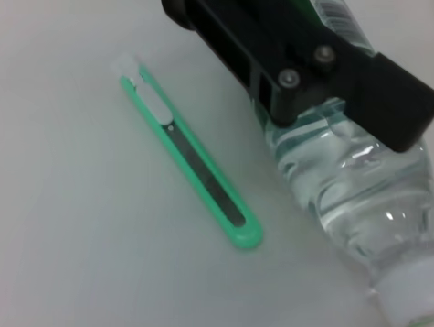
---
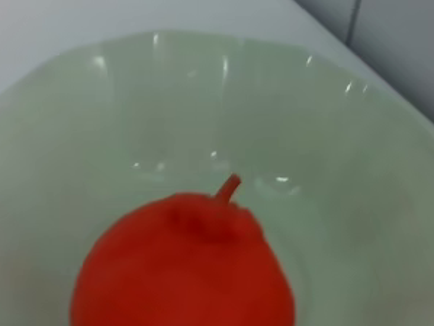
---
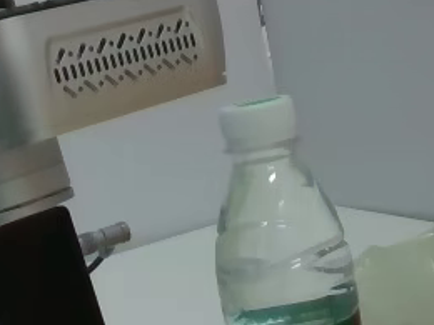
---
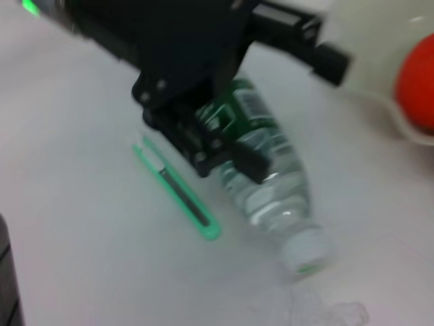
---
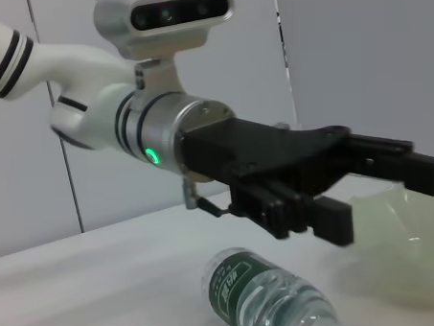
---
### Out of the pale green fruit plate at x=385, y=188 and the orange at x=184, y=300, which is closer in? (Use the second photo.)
The orange

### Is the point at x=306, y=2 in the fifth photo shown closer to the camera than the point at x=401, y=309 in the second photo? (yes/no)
No

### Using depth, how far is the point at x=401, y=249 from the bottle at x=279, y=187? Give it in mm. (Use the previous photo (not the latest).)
Around 101 mm

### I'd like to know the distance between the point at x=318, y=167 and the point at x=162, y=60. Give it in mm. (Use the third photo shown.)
Around 669 mm

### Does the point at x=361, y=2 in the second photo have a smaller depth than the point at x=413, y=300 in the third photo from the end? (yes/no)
Yes

